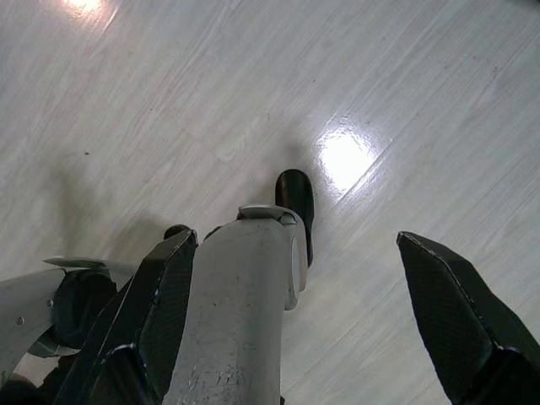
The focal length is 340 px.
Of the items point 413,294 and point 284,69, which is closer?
point 413,294

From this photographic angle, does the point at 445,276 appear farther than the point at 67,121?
No

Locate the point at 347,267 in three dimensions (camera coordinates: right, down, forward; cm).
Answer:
(13.9, 12.7, 62.3)

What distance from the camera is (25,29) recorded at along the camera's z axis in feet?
2.180

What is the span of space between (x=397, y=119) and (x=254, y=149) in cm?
25.3

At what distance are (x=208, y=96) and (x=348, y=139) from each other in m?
0.262

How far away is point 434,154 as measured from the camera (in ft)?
1.906

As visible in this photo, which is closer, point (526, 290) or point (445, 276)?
point (445, 276)

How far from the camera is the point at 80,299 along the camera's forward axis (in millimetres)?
360

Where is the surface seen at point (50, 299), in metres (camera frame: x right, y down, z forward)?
(-0.220, 0.103, 0.341)

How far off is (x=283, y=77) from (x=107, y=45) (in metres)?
0.340

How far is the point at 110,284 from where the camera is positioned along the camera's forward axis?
1.341ft

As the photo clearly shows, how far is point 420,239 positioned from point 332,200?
522 millimetres

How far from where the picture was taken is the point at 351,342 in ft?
2.097

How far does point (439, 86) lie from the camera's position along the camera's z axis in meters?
0.563

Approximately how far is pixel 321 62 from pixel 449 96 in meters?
0.217

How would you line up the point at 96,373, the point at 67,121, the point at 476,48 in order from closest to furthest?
the point at 96,373 < the point at 476,48 < the point at 67,121

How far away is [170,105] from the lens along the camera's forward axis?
2.097ft

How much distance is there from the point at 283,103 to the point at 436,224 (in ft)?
1.119

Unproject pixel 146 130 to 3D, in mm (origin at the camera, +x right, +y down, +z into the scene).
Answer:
(-236, -127, 653)

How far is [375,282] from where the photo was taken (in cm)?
61.9

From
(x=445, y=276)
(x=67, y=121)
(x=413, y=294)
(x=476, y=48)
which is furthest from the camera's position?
(x=67, y=121)

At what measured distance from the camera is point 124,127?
0.660 m
